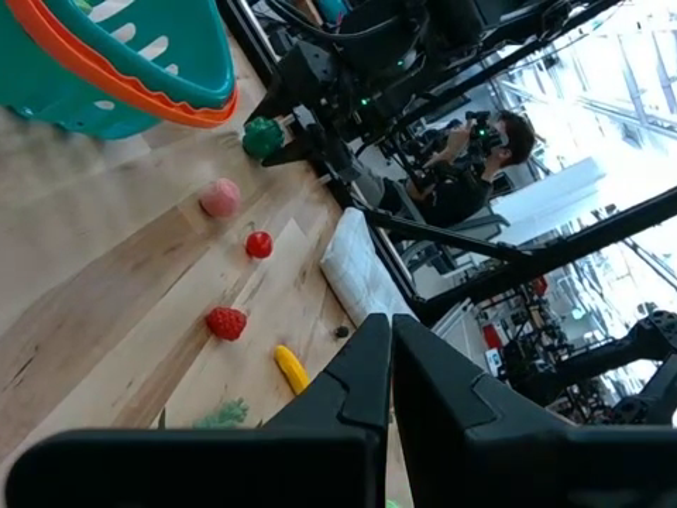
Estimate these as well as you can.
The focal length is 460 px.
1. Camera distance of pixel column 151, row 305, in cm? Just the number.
30.1
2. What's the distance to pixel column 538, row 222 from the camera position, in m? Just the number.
4.146
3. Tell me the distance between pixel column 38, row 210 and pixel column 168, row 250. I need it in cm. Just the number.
9.3
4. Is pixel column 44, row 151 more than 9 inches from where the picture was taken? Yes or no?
yes
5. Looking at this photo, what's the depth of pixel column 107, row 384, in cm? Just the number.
24.7
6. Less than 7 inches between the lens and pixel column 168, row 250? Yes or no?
no
